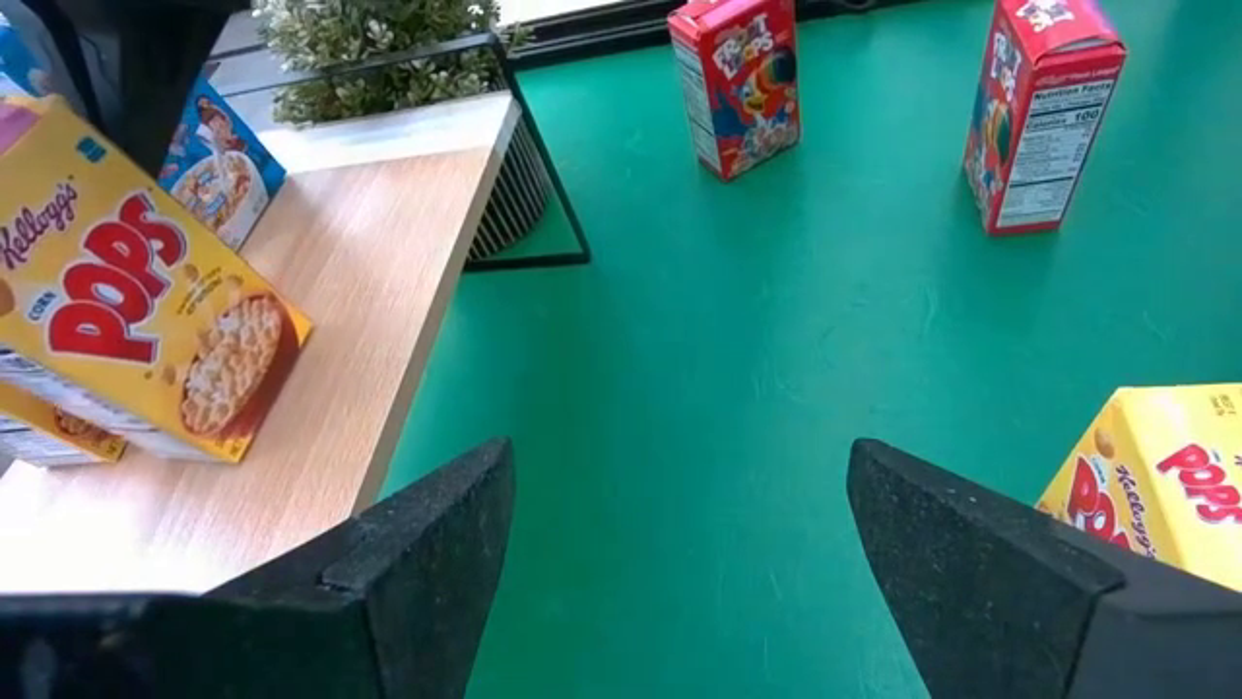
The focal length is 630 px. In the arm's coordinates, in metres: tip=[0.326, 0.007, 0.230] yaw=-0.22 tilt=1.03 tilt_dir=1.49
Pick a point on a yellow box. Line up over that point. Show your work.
Yellow box: pixel (49, 437)
Going straight down, the gripper lands: below the picture
Gap right in the picture ≈ -0.265 m
Gap up in the picture ≈ 0.078 m
Picture right, in the arm's axes = (cos(yaw), sin(yaw)) = (cos(-0.22), sin(-0.22)) = (0.976, -0.218)
Picture up, in the arm's axes = (-sin(yaw), cos(yaw)) = (0.218, 0.976)
Move = gap right · picture right + gap up · picture up = -0.265 · (0.976, -0.218) + 0.078 · (0.218, 0.976) = (-0.242, 0.134) m
New position = tip + move = (0.326, 0.007) + (-0.242, 0.134) = (0.084, 0.141) m
Distance to move = √((-0.242)² + 0.134²) = 0.277 m
Lined up before the move (within 0.02 m)? 0.277 ≥ 0.02, so no
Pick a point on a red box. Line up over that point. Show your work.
Red box: pixel (1054, 57)
Going straight down, the gripper lands: below the picture
Gap right in the picture ≈ 0.182 m
Gap up in the picture ≈ 0.251 m
Picture right, in the arm's axes = (cos(yaw), sin(yaw)) = (cos(-0.22), sin(-0.22)) = (0.976, -0.218)
Picture up, in the arm's axes = (-sin(yaw), cos(yaw)) = (0.218, 0.976)
Move = gap right · picture right + gap up · picture up = 0.182 · (0.976, -0.218) + 0.251 · (0.218, 0.976) = (0.232, 0.205) m
New position = tip + move = (0.326, 0.007) + (0.232, 0.205) = (0.558, 0.212) m
Distance to move = √(0.232² + 0.205²) = 0.310 m
Lined up before the move (within 0.02 m)? 0.310 ≥ 0.02, so no
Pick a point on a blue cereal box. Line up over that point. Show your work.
Blue cereal box: pixel (222, 175)
Going straight down, the gripper lands: below the picture
Gap right in the picture ≈ -0.241 m
Gap up in the picture ≈ 0.227 m
Picture right, in the arm's axes = (cos(yaw), sin(yaw)) = (cos(-0.22), sin(-0.22)) = (0.976, -0.218)
Picture up, in the arm's axes = (-sin(yaw), cos(yaw)) = (0.218, 0.976)
Move = gap right · picture right + gap up · picture up = -0.241 · (0.976, -0.218) + 0.227 · (0.218, 0.976) = (-0.186, 0.274) m
New position = tip + move = (0.326, 0.007) + (-0.186, 0.274) = (0.140, 0.281) m
Distance to move = √((-0.186)² + 0.274²) = 0.331 m
Lined up before the move (within 0.02 m)? 0.331 ≥ 0.02, so no
